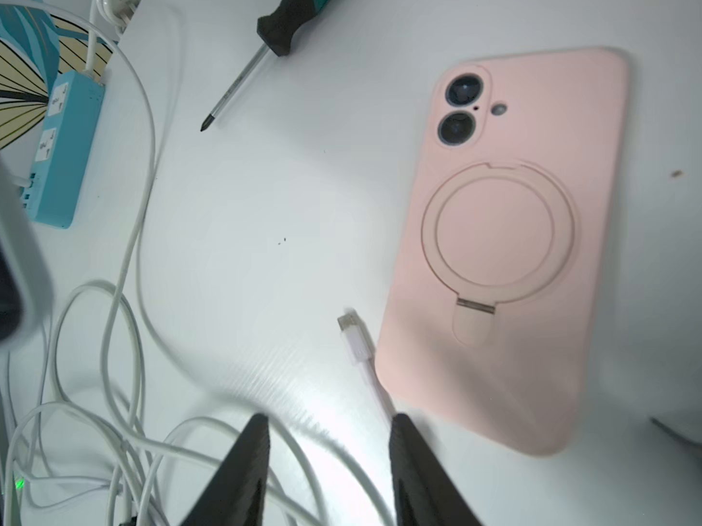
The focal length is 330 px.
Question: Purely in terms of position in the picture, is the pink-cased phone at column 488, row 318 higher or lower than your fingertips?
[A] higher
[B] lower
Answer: A

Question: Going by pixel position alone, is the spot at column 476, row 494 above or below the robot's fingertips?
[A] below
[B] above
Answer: A

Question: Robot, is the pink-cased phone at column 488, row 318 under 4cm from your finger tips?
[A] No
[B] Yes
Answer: A

